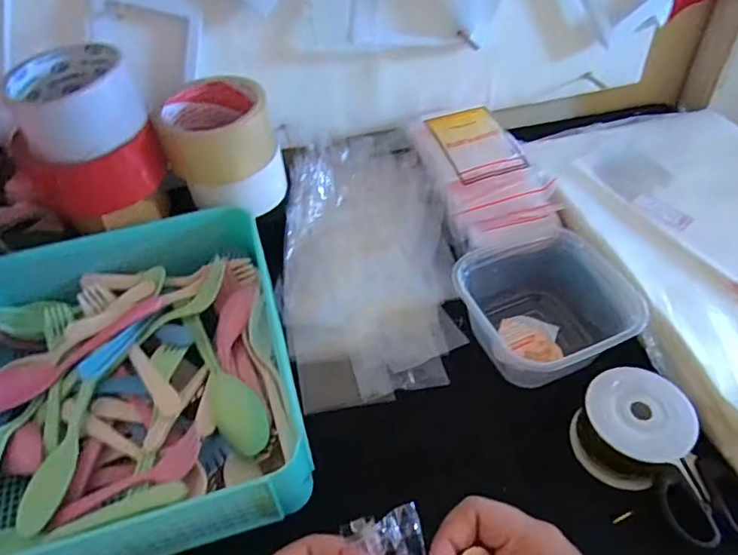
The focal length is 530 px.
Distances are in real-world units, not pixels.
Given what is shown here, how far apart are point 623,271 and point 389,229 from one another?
210 millimetres

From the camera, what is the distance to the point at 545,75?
1.938ft

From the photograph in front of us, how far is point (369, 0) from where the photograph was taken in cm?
46.7

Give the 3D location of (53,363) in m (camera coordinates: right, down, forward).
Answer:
(-0.254, 0.069, 0.424)

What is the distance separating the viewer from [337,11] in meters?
0.478

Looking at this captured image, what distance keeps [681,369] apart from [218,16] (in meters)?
0.477

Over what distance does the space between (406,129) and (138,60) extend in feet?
0.867

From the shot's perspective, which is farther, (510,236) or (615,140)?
(615,140)

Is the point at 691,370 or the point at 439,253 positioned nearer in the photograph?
the point at 691,370

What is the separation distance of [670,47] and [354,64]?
1.347ft

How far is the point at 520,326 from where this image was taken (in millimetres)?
446

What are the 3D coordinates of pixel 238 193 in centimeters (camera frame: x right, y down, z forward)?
(-11.6, -7.5, 46.9)

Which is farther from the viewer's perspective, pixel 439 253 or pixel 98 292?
pixel 439 253

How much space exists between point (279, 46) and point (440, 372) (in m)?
0.338

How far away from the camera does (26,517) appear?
0.340 m

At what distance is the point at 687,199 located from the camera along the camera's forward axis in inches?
19.43

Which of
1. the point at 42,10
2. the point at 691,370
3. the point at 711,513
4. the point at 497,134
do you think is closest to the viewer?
the point at 711,513

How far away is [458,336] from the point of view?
0.443 meters

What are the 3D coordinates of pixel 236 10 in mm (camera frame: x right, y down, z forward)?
(-118, -236, 469)

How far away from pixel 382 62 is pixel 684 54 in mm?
388

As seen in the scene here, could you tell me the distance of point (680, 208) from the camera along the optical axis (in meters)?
0.485

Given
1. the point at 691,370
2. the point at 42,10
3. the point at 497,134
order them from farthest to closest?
the point at 497,134 > the point at 42,10 > the point at 691,370

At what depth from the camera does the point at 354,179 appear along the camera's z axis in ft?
1.760
